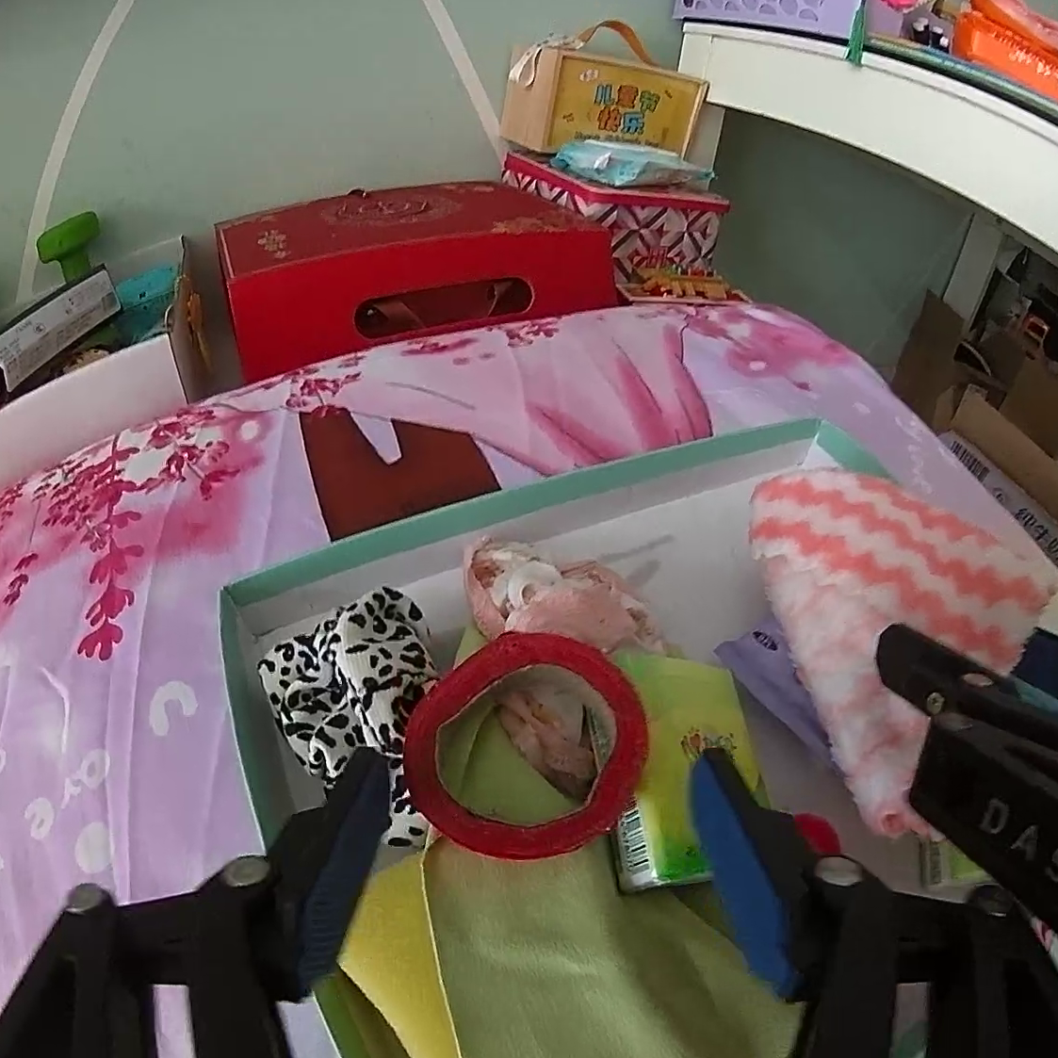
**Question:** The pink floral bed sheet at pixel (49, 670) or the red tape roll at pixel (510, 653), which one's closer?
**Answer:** The red tape roll.

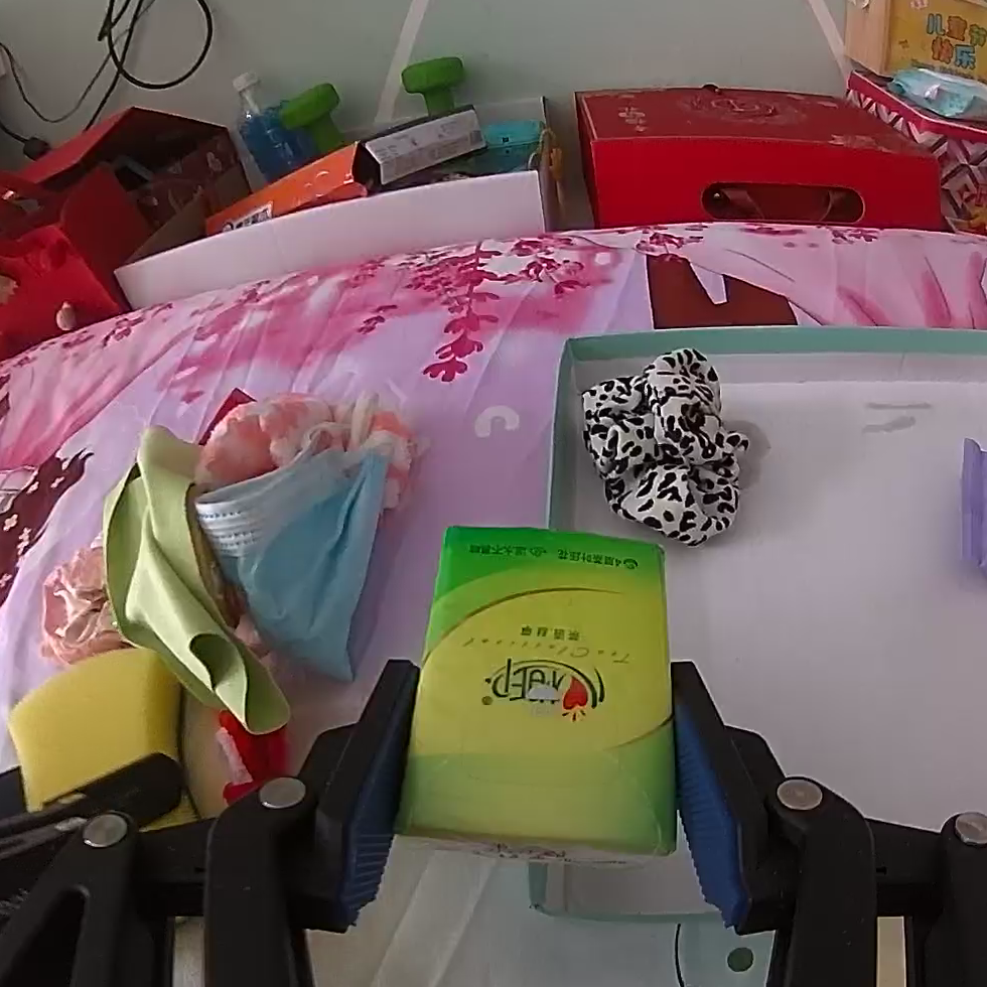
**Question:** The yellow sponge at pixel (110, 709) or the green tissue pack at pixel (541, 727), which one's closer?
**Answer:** The green tissue pack.

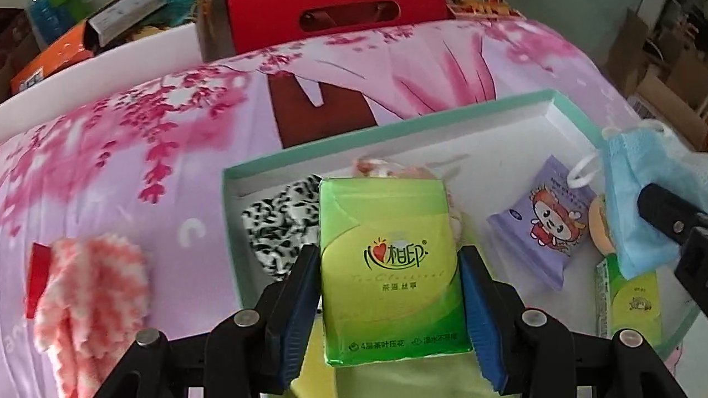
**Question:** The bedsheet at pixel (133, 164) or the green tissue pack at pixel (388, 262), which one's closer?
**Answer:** The green tissue pack.

